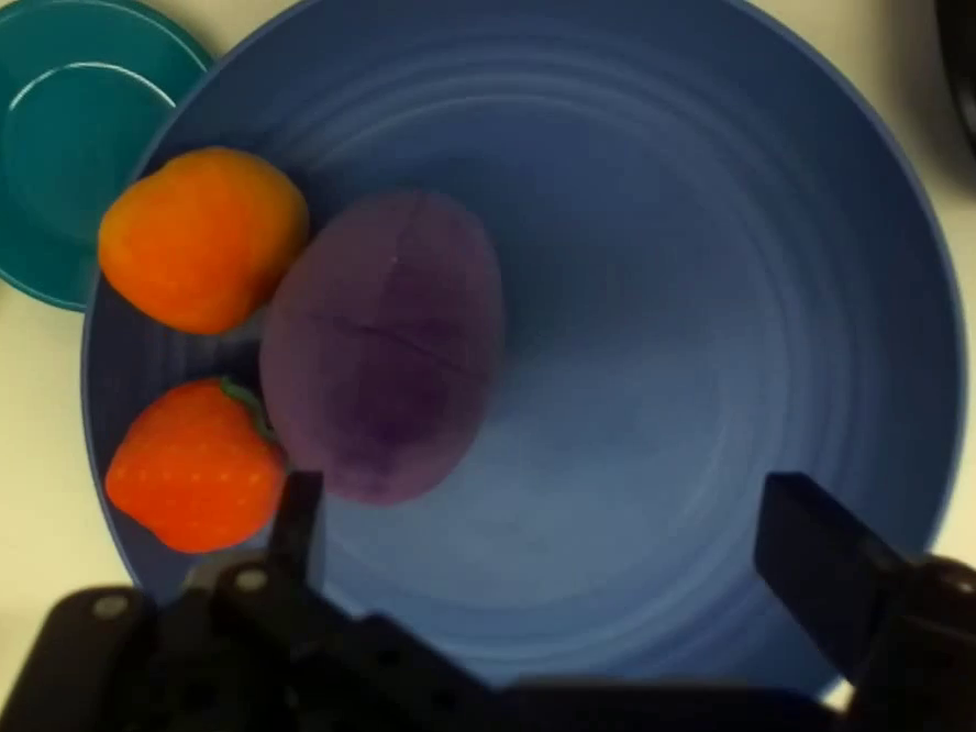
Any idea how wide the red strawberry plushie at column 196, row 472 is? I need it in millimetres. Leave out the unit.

50

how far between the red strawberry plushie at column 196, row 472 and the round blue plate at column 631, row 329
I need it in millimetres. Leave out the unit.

142

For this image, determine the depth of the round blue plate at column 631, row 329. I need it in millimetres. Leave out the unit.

256

